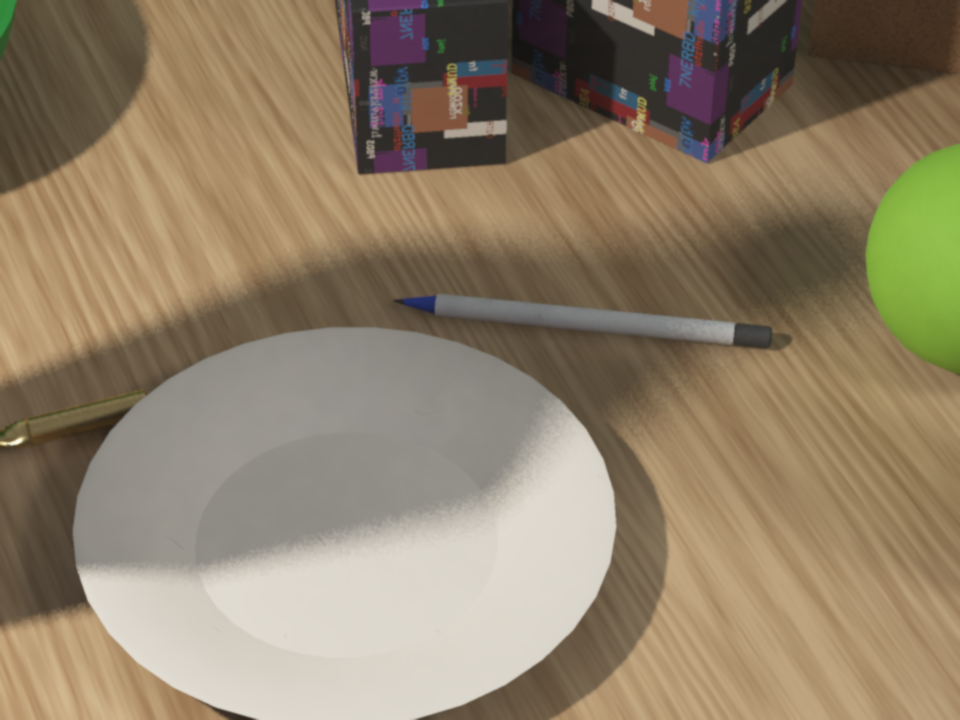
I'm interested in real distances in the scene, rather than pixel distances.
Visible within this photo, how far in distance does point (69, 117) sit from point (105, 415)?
0.177 metres

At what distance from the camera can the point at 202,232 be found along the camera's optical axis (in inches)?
37.10

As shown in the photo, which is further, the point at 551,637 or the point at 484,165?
the point at 484,165

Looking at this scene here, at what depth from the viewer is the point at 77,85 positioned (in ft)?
3.303

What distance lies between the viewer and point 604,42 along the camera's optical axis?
38.14 inches

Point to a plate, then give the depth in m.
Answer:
(344, 526), 0.830 m

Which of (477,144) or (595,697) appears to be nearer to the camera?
(595,697)

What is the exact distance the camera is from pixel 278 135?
984 millimetres

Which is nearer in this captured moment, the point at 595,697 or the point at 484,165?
the point at 595,697

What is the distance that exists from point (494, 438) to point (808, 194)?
186mm

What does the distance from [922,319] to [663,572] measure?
126 mm

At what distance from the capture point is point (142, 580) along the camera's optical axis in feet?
2.629

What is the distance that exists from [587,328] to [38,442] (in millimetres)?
198

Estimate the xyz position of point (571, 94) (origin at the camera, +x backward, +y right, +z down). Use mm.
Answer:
(-997, 36, -106)

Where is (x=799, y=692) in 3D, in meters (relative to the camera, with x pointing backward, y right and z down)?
(-0.785, 0.100, 0.104)

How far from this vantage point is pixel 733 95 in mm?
964

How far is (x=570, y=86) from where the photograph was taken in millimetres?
995

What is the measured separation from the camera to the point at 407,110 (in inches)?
37.30
